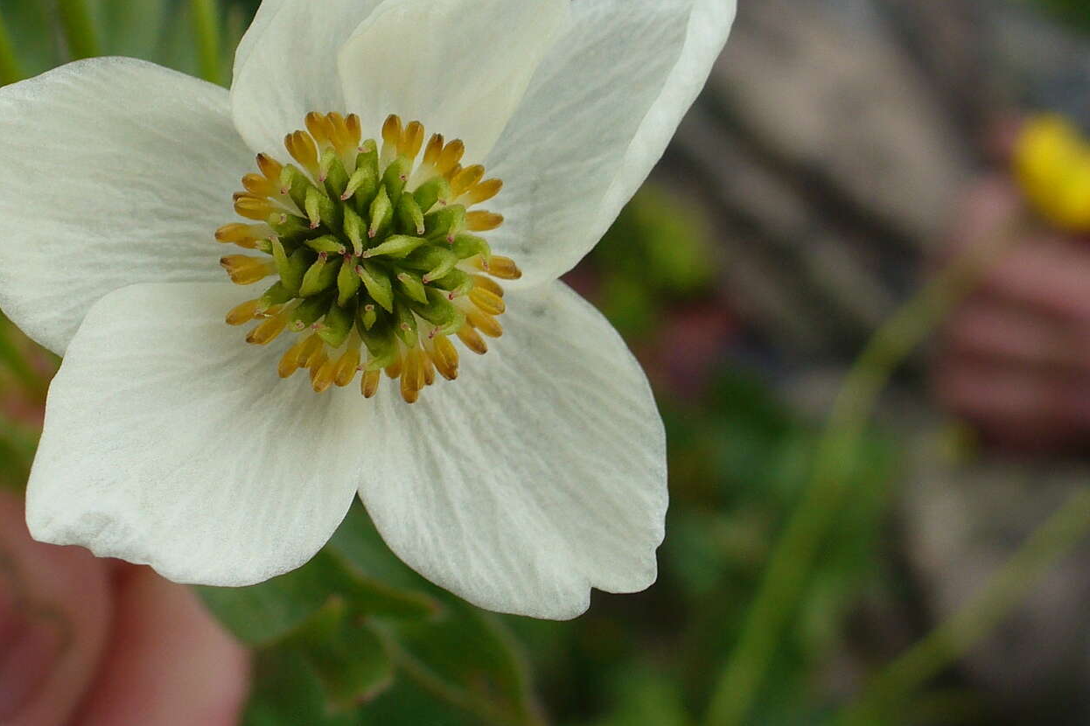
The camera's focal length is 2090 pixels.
| the white petal at pixel 526,466–the blurred stone at pixel 793,68 distance | 37.5 cm. |
| depth of the blurred stone at pixel 793,68 | 48.8 cm. |
| the white petal at pixel 526,466_width | 1.8 cm. |
